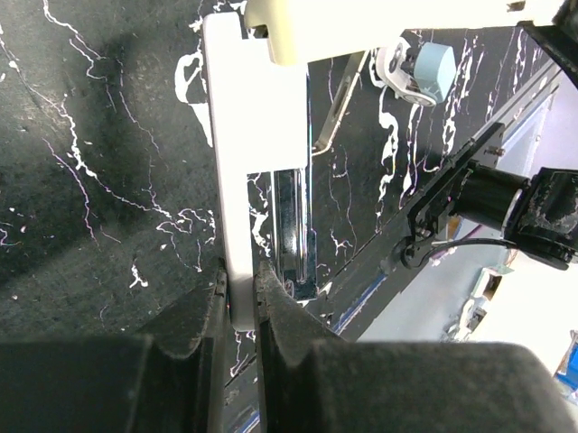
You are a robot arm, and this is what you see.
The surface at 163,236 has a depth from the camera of 18.9 centimeters.
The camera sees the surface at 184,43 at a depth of 16.1 centimeters.
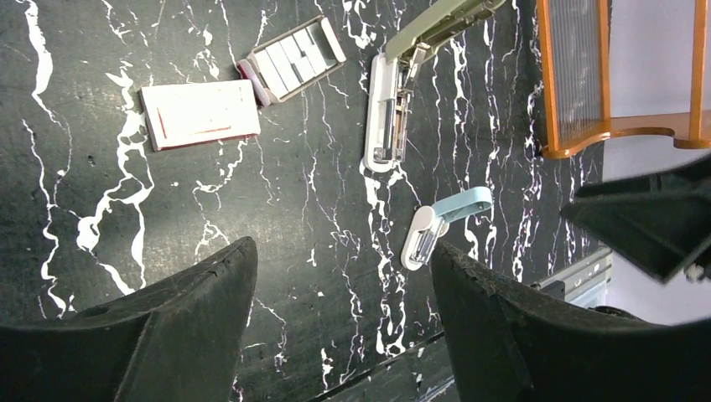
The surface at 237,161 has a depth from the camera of 26.5 centimeters.
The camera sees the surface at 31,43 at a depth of 19.3 centimeters.
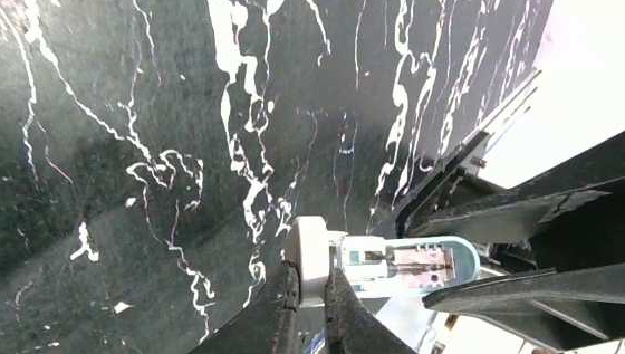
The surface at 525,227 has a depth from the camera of 20.6 centimeters.
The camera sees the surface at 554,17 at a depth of 61.6 centimeters.
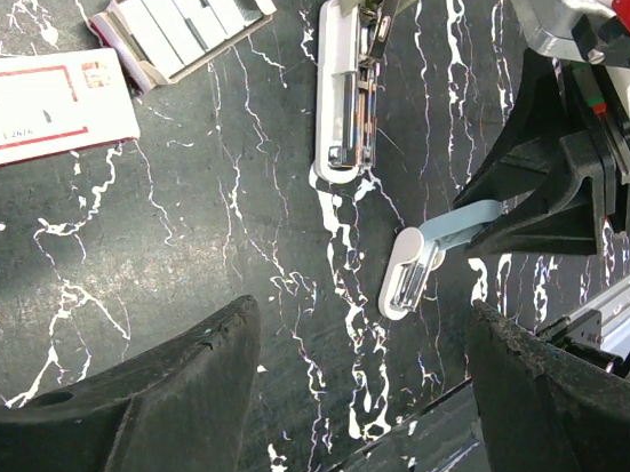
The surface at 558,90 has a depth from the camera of 23.9 centimeters.
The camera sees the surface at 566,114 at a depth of 24.4 centimeters.
